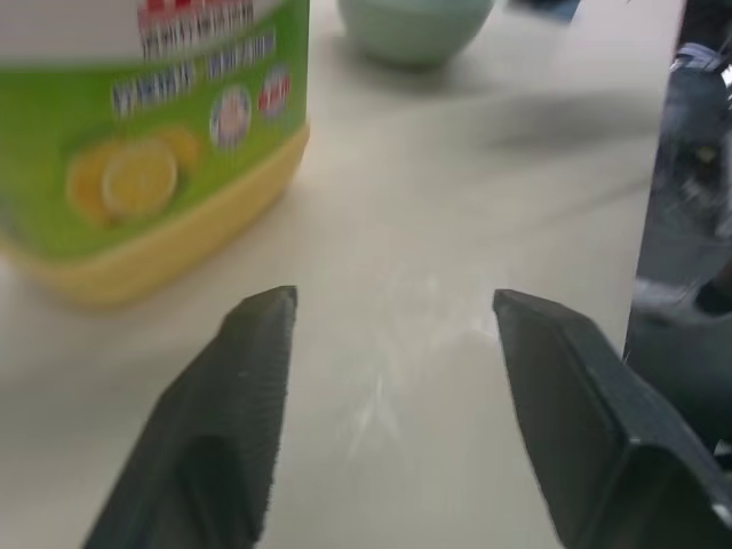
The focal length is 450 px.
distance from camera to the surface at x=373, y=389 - 16.7 cm
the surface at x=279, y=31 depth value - 16.7 cm
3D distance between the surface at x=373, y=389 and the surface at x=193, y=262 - 9.7 cm
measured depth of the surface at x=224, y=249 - 20.9 cm
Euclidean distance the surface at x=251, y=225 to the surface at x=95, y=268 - 7.6 cm
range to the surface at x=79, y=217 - 14.7 cm
